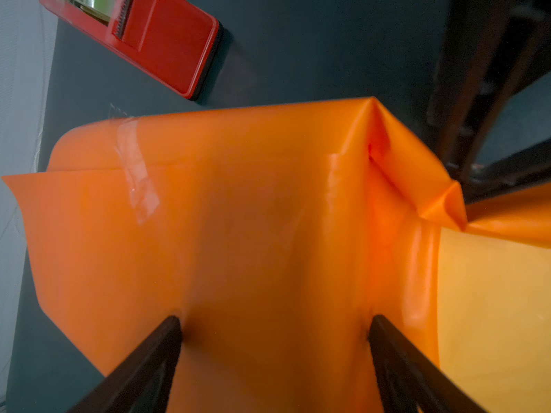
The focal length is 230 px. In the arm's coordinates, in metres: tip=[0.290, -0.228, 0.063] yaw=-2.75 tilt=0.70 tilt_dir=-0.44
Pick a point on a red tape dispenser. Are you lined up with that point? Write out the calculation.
Red tape dispenser: at (163, 35)
Going straight down, the gripper lands at: (319, 290)
Gap right in the picture ≈ -0.094 m
Gap up in the picture ≈ 0.159 m
Picture right, in the arm's axes = (cos(yaw), sin(yaw)) = (cos(-2.75), sin(-2.75)) = (-0.924, -0.382)
Picture up, in the arm's axes = (-sin(yaw), cos(yaw)) = (0.382, -0.924)
Move = gap right · picture right + gap up · picture up = -0.094 · (-0.924, -0.382) + 0.159 · (0.382, -0.924) = (0.148, -0.111) m
Target = tip + move = (0.290, -0.228) + (0.148, -0.111) = (0.438, -0.339) m
Length of the move = √(0.148² + (-0.111)²) = 0.185 m
Lined up (within 0.02 m)? 0.185 ≥ 0.02, so no
